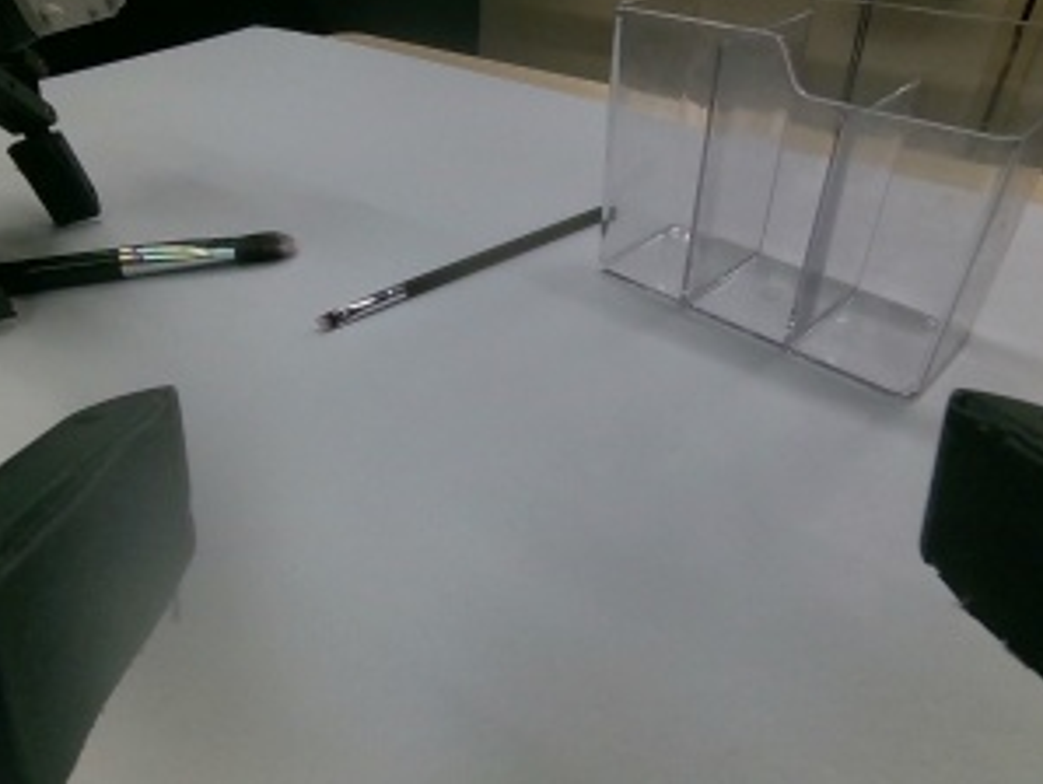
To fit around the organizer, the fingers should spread 13 cm.
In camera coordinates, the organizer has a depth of 21 cm.
